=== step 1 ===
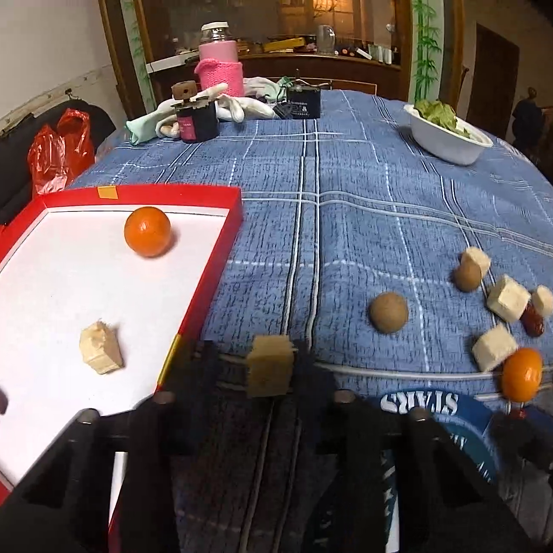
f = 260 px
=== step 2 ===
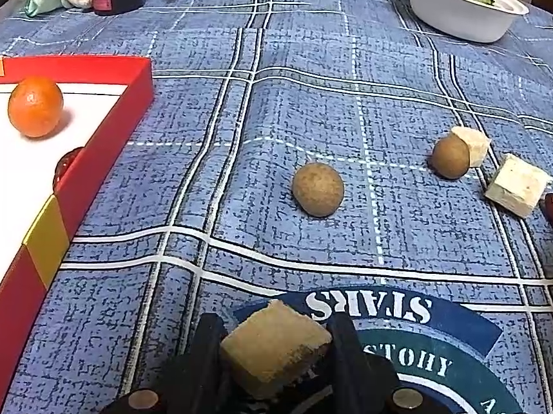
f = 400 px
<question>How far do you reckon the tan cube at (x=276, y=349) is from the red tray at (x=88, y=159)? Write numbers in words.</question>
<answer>ten centimetres</answer>
